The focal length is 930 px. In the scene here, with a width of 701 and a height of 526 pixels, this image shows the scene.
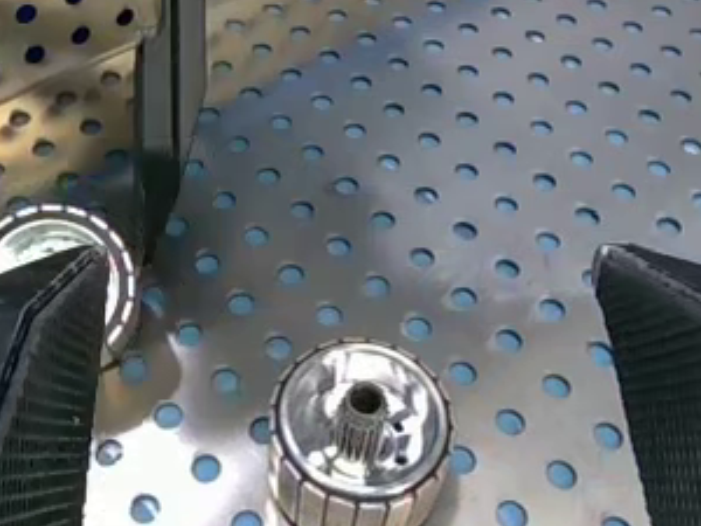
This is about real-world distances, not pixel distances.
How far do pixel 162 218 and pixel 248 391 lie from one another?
0.145ft

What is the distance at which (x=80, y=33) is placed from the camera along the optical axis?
10.28 inches

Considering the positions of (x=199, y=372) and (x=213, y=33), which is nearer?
(x=199, y=372)

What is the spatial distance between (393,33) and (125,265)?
0.13 m

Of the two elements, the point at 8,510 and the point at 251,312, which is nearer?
the point at 8,510

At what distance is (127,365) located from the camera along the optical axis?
210 mm

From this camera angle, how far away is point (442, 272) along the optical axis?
23.5cm

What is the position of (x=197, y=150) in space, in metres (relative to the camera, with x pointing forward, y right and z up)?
(0.250, -0.043, 0.031)

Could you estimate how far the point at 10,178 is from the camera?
0.24 meters

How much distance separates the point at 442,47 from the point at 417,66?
1.4 cm

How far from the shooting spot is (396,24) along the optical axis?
0.29 meters

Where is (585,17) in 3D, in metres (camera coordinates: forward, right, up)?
(0.306, 0.077, 0.081)

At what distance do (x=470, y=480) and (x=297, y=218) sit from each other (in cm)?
7.9

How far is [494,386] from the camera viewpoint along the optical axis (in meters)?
0.22

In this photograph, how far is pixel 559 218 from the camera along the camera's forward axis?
251 mm

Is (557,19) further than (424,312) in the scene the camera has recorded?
Yes

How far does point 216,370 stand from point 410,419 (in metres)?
0.05

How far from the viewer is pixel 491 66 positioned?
285mm

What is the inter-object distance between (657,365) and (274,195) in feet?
0.52

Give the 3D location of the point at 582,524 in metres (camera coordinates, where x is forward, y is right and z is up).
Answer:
(0.200, 0.047, -0.053)

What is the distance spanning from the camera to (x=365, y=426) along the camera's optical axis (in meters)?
0.17

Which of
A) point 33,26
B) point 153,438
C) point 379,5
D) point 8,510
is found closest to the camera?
point 8,510

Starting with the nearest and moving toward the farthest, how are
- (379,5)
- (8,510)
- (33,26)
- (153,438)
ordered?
(8,510), (153,438), (33,26), (379,5)
